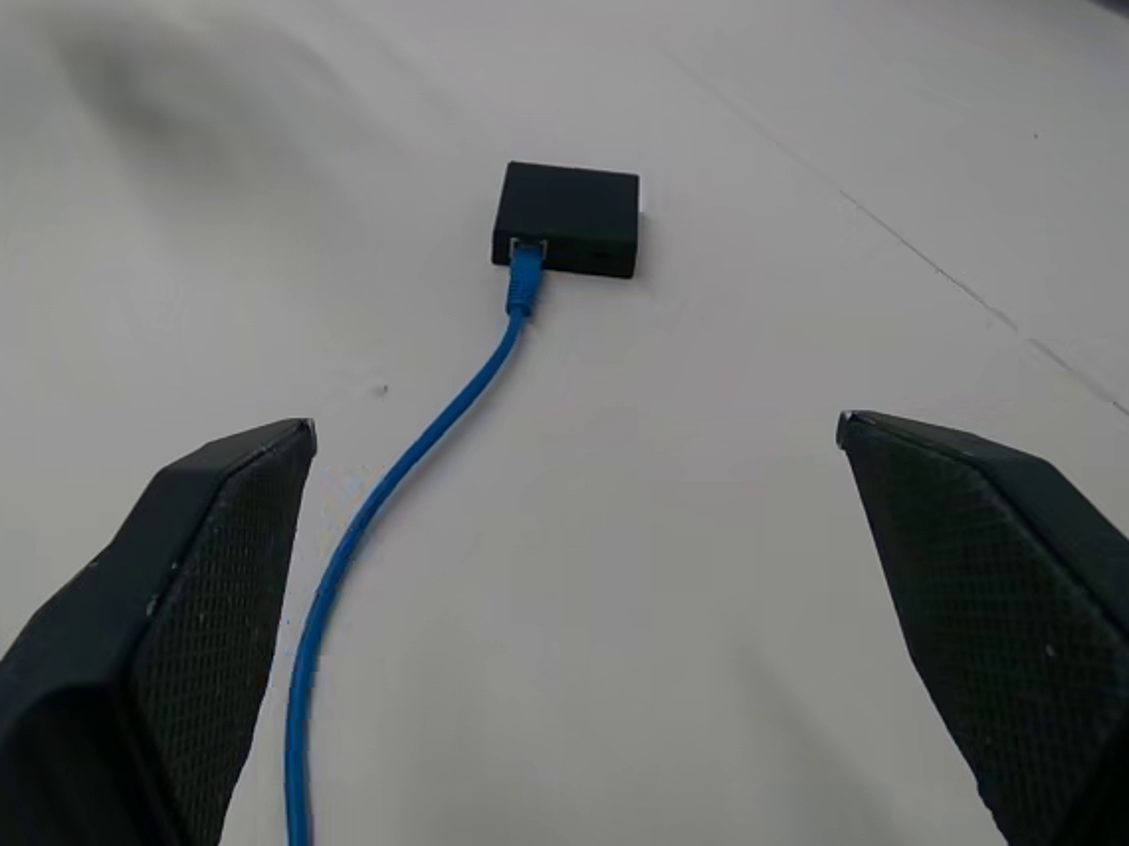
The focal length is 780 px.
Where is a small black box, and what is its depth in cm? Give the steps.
Pixel: (579, 212)
Opposite edges: (498, 212), (636, 227)
Size in the image = sqrt((636 - 498)**2 + (227 - 212)**2) = 139 px
Actual size ~ 5.1 cm
Depth = focal length * actual size / size in the image = 780 * 5.1 / 139 = 28.6 cm
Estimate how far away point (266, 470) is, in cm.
8.5
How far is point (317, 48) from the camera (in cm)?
39.1
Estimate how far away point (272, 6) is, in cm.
41.4
